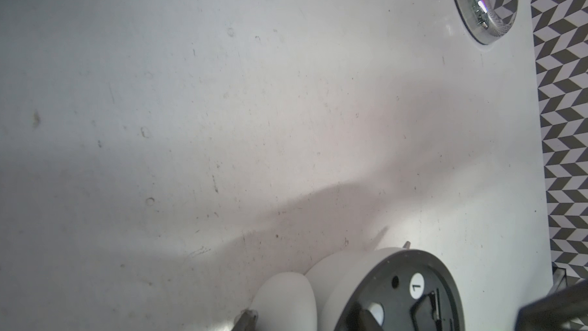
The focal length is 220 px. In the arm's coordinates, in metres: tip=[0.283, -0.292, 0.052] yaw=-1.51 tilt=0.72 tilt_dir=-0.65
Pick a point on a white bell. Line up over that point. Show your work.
White bell: at (281, 328)
Where the gripper would land: (287, 311)
Offset right in the picture ≈ -0.006 m
Offset up in the picture ≈ -0.002 m
Picture right, in the arm's axes = (cos(yaw), sin(yaw)) = (cos(-1.51), sin(-1.51)) = (0.061, -0.998)
Picture up, in the arm's axes = (-sin(yaw), cos(yaw)) = (0.998, 0.061)
Move = offset right × picture right + offset up × picture up = -0.006 × (0.061, -0.998) + (-0.002) × (0.998, 0.061) = (-0.002, 0.006) m
Goal = tip + move = (0.283, -0.292) + (-0.002, 0.006) = (0.281, -0.286) m
Length of the move = √((-0.002)² + 0.006²) = 0.006 m
Already lined up (within 0.02 m)? 0.006 < 0.02, so yes
